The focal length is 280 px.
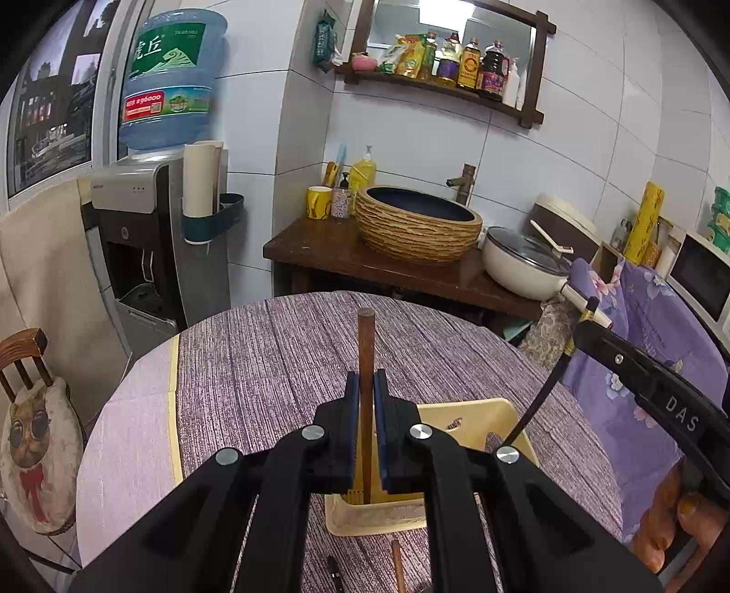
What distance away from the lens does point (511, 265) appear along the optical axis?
650mm

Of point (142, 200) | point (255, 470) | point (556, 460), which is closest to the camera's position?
point (255, 470)

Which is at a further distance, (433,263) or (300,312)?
(433,263)

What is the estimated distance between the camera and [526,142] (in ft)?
2.65

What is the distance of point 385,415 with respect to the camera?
0.287 feet

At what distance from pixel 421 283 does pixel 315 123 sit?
0.65m

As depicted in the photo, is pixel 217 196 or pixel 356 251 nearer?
pixel 217 196

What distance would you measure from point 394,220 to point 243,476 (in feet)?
2.18

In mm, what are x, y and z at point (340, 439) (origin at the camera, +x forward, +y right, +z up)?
(77, -8, -40)

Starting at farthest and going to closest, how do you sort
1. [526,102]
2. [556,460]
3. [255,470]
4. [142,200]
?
1. [526,102]
2. [142,200]
3. [556,460]
4. [255,470]

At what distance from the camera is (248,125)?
588 mm

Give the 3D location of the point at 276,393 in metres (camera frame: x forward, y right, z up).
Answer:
(0.345, -0.118, -0.115)

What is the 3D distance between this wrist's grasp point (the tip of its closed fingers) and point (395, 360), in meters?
0.32

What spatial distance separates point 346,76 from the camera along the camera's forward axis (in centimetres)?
76.0

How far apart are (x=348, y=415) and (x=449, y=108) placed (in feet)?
3.59

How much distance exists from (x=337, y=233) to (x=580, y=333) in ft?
2.60

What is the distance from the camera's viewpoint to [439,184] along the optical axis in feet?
3.19

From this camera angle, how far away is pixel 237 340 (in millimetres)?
406

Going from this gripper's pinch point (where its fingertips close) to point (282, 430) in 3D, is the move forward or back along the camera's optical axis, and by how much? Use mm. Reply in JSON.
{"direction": "forward", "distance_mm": 168}

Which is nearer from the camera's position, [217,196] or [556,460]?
[556,460]

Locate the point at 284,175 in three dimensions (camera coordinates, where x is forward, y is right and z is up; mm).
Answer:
(725, -234, 380)

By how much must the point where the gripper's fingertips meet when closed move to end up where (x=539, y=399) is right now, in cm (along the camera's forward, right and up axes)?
(3.9, 12.8, -3.4)

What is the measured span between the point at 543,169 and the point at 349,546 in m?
1.24

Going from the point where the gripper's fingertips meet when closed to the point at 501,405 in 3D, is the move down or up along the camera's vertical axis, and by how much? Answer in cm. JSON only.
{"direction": "down", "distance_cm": 4.5}

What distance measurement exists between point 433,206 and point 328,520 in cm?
92.9

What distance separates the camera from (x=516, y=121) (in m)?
0.77

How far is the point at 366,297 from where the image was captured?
1.865 feet
